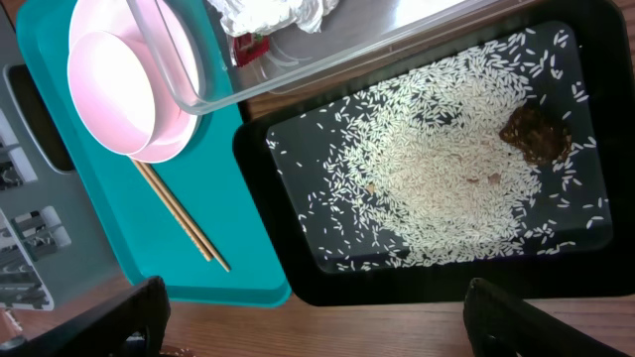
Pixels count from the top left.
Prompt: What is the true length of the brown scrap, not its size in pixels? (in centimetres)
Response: ~4.3 centimeters

